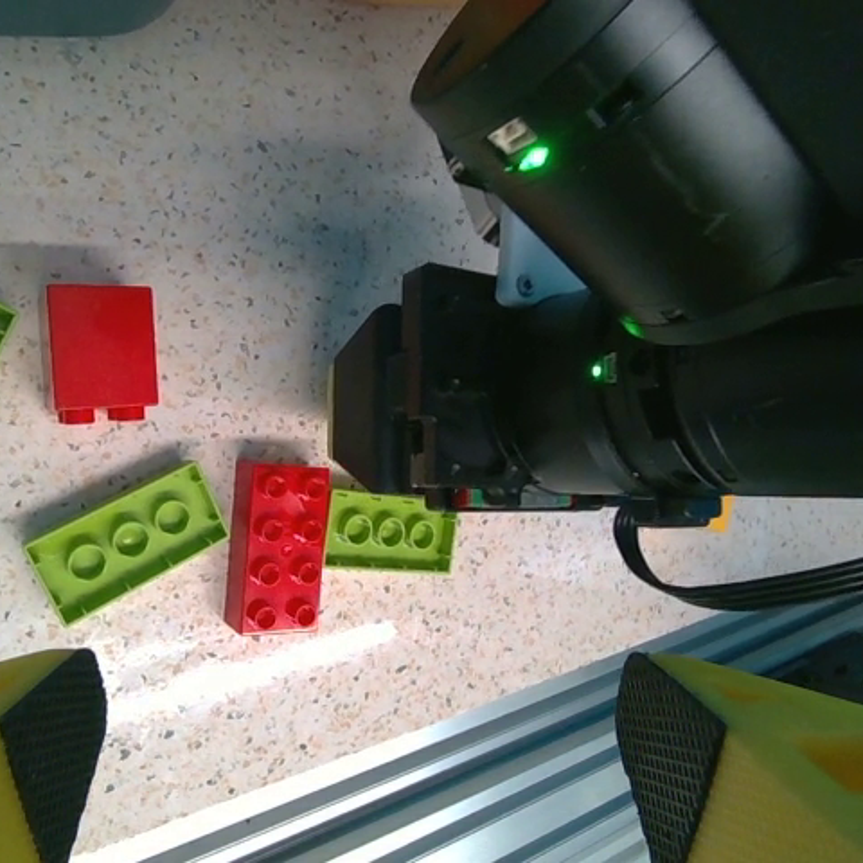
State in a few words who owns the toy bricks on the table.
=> Can't tell from the photo.
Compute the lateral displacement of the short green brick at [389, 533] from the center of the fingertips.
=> right by 12 mm
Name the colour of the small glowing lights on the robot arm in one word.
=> Green
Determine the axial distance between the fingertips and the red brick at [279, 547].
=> about 145 mm
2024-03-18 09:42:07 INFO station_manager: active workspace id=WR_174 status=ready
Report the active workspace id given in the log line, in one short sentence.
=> The active workspace id is WR_174.
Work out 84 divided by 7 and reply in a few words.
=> It is 12.
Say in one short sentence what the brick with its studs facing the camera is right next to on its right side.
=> It is right next to a green brick lying upside down.
